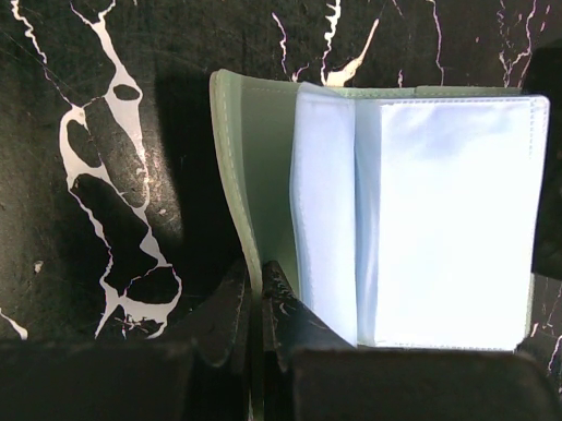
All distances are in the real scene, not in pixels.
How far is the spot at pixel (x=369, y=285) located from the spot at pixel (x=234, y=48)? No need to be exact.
approximately 95 mm

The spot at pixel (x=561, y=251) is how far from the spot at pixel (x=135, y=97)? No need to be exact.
approximately 157 mm

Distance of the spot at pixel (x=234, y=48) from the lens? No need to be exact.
approximately 138 mm

